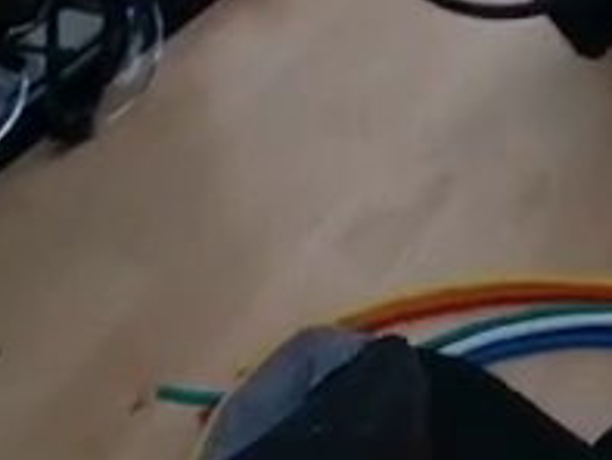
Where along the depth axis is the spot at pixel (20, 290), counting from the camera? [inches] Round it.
18 in
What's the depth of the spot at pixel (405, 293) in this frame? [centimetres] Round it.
40 cm
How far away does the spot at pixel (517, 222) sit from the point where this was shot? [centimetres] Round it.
42 cm
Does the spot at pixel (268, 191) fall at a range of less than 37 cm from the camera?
no
